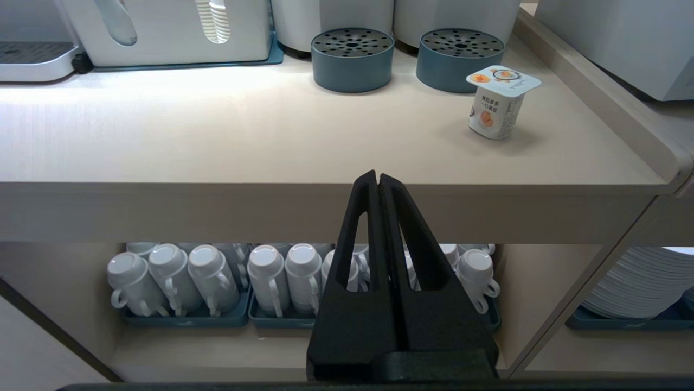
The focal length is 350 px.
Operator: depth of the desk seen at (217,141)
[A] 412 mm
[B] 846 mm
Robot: [A]
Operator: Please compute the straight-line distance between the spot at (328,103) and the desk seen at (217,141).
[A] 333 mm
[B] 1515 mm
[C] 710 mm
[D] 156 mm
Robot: [D]
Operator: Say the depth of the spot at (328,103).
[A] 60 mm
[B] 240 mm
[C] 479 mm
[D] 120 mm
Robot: [C]
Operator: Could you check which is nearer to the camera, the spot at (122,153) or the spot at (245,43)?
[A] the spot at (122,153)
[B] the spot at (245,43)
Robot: [A]
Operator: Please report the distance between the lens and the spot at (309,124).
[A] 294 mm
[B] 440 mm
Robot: [B]
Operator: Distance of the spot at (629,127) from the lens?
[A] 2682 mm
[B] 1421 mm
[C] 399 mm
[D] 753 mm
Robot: [C]
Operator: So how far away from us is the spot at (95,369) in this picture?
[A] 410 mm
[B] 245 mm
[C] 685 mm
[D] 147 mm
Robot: [C]
